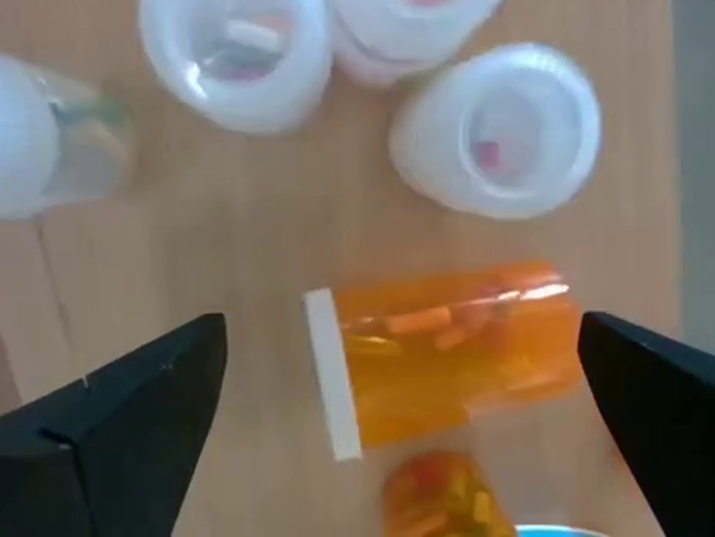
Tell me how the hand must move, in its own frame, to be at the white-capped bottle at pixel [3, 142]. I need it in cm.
left by 7.6 cm, then up by 4.4 cm, then back by 0.5 cm

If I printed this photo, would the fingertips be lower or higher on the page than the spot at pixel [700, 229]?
lower

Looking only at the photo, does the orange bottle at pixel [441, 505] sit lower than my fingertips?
yes

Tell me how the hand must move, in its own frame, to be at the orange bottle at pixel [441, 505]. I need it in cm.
right by 1.3 cm, then down by 7.8 cm, then forward by 3.1 cm

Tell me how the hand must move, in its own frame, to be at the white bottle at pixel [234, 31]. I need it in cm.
left by 3.5 cm, then up by 6.2 cm, then forward by 0.6 cm

